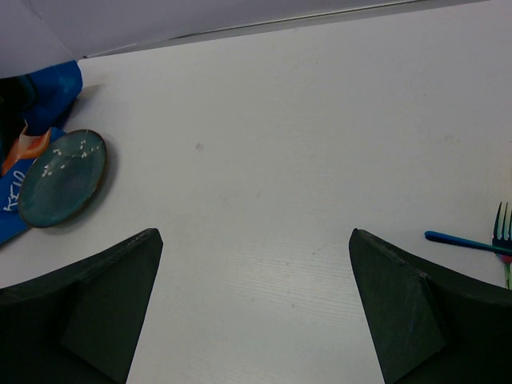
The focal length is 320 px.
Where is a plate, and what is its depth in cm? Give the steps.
Position in the image: (65, 176)
Endpoints: (27, 224), (98, 134)
Span in pixels = sqrt((98 - 27)^2 + (224 - 134)^2) = 115 px
Actual span: about 21.3 cm
Depth = focal length * actual span / span in pixels = 320 * 21.3 / 115 = 59.3 cm
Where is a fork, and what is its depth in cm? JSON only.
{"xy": [502, 232], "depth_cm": 32.8}
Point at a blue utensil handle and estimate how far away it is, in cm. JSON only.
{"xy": [434, 236], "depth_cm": 35.0}
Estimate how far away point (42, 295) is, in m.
0.070
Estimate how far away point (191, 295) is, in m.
0.432
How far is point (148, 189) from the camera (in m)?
0.543
